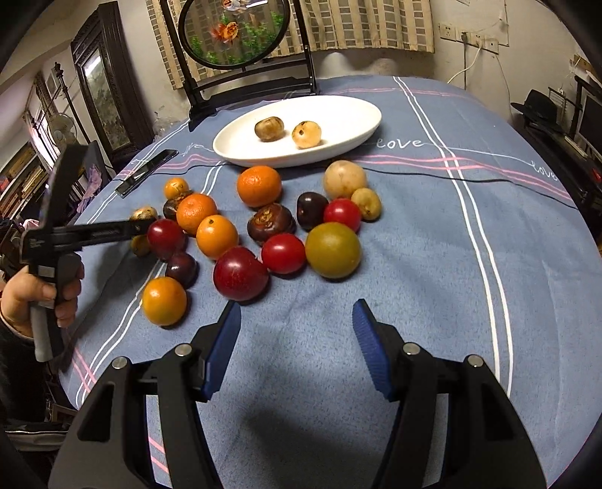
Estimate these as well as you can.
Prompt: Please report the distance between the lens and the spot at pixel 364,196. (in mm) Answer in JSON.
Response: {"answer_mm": 186}

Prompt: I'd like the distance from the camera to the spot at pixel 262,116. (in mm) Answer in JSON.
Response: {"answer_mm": 385}

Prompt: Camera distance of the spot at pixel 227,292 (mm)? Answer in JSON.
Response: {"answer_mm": 152}

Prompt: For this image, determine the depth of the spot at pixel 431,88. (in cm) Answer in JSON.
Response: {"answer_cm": 40.3}

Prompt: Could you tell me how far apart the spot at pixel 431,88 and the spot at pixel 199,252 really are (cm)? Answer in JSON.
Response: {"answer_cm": 61.4}

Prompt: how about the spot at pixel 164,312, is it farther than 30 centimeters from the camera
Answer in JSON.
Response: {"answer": false}

